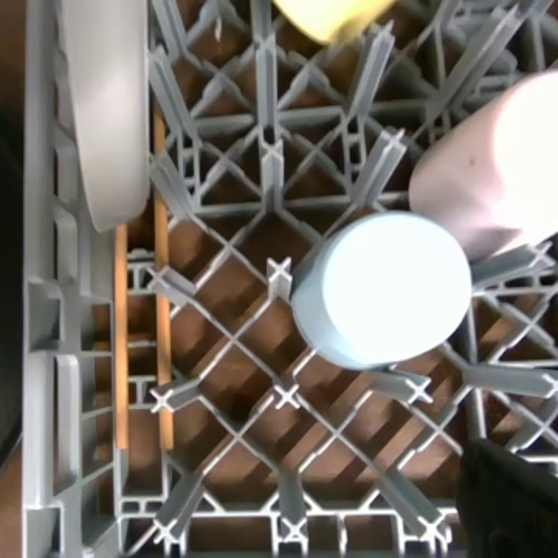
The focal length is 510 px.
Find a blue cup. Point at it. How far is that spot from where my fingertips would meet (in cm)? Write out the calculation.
Where the fingertips would meet: pixel (213, 462), depth ≈ 9.5 cm
Blue cup: pixel (382, 292), depth ≈ 19.2 cm
Forward = object depth - fingertip depth = 19.2 - 9.5 = 9.7 cm
Right of the fingertips ≈ 6.4 cm
Down from the fingertips ≈ -2.9 cm
Distance = sqrt(forward^2 + right^2 + down^2) = sqrt(9.7^2 + 6.4^2 + (-2.9)^2) = 12.0 cm
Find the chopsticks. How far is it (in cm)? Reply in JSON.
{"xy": [163, 341], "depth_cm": 29.4}
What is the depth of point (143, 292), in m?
0.296
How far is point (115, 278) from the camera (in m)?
0.296
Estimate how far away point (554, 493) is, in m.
0.070
